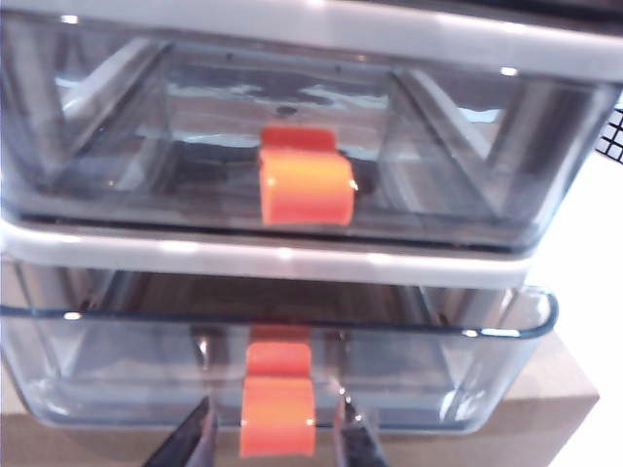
From the tips of the fingers, how far forward along the approach axis is the drawer at 277,375?
1.7 cm.
